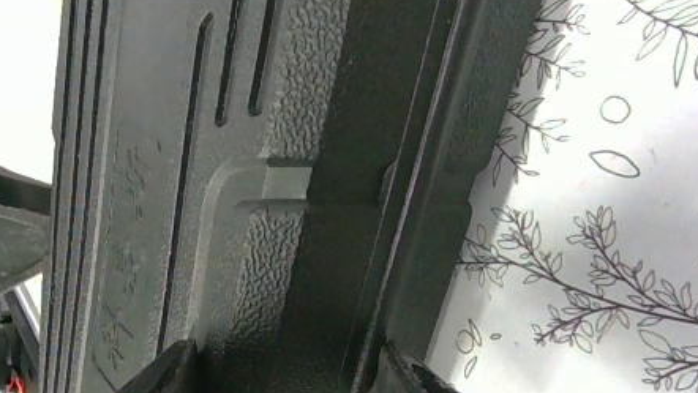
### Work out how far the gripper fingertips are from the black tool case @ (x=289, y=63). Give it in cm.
~6.8 cm.

